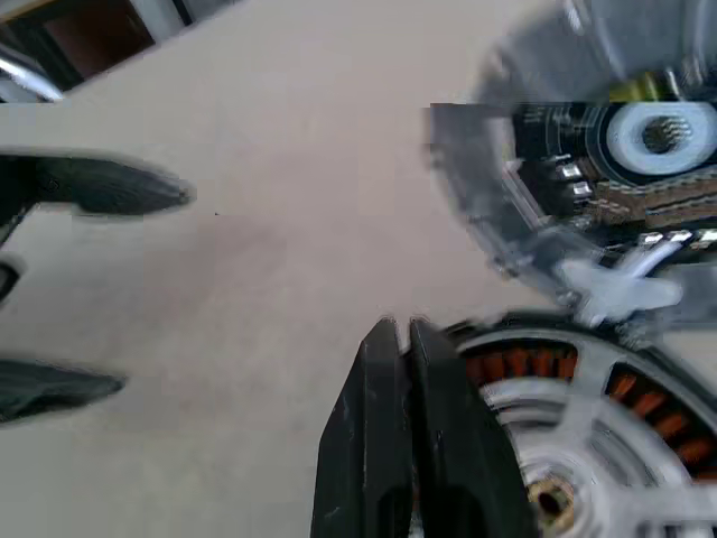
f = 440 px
### I'd like the distance from the camera to point [328, 488]. Measure in metres. Reply in plain English.
Roughly 0.060 m from the viewpoint.

### I'd like the distance from the camera to the spoked rotor at pixel [574, 441]. Measure in metres. Reply in plain English.
Roughly 0.104 m from the viewpoint.

### I'd like the distance from the camera to point [604, 465]. Measure in metres. Reply in plain English.
Roughly 0.101 m from the viewpoint.

### I'd like the distance from the camera to point [486, 168]. Measure in metres. Reply in plain English.
Roughly 0.107 m from the viewpoint.

### I'd like the distance from the camera to point [608, 334]. Measure in metres. Reply in plain English.
Roughly 0.106 m from the viewpoint.

### I'd like the distance from the camera to point [608, 232]. Measure in metres. Reply in plain English.
Roughly 0.099 m from the viewpoint.

### depth of point [180, 187]
Measure in metres. Reply in plain English.
0.177 m.

### Estimate how far from the lens point [561, 400] is. Measure in metres. Reply in plain English.
Close to 0.107 m.

